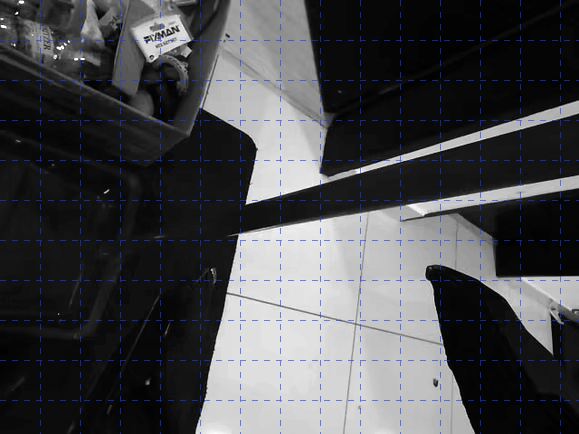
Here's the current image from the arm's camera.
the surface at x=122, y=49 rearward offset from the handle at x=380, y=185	336 millimetres.
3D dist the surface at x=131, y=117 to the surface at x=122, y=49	104 millimetres.
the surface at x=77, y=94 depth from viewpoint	424 millimetres.
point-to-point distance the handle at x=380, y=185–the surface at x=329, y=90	822 millimetres.
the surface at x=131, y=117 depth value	454 millimetres.
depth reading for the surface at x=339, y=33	882 millimetres.
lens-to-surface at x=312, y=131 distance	904 millimetres.
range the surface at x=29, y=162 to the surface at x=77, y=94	149 millimetres.
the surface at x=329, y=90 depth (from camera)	911 millimetres.
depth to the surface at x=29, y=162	497 millimetres.
